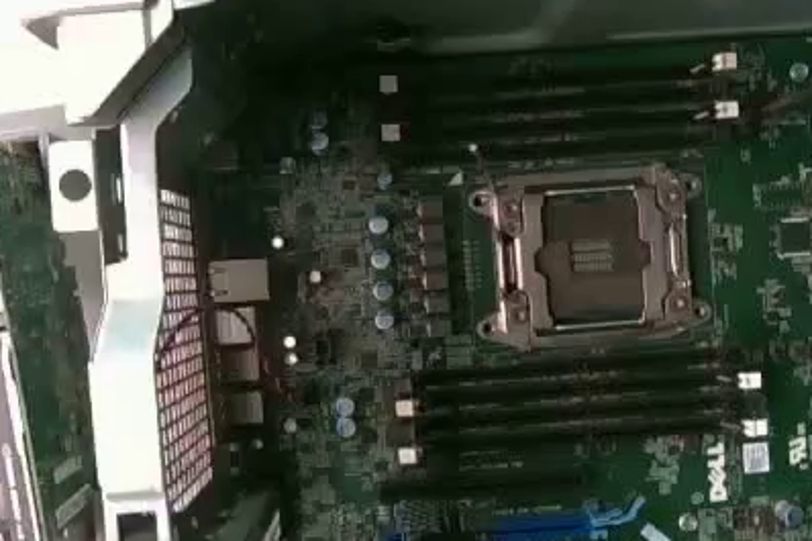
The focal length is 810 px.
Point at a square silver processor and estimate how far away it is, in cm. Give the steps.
Location: (594, 266)
Edge pixels: (497, 263), (686, 248)
Size in pixels = √((686 - 497)² + (263 - 248)²) = 190 px
Physical size ≈ 8.3 cm
Depth = focal length · physical size / size in pixels = 810 · 8.3 / 190 = 35.4 cm
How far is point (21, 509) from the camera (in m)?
0.29
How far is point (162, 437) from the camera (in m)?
0.21
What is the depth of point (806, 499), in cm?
35.7
